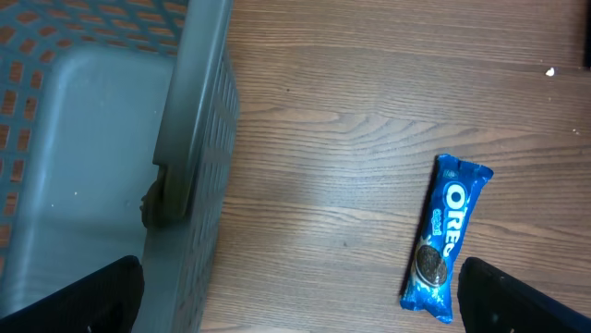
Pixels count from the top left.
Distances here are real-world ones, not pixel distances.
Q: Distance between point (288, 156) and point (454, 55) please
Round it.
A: roughly 26cm
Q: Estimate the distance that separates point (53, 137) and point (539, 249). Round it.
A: Just about 66cm.
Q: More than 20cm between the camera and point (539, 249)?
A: Yes.
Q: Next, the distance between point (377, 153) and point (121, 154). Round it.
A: Somewhere around 33cm.
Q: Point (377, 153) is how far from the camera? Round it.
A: Estimated at 40cm.
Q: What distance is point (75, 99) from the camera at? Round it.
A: I'd say 39cm.
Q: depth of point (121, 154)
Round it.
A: Looks like 39cm.
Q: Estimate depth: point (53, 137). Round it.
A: 38cm.
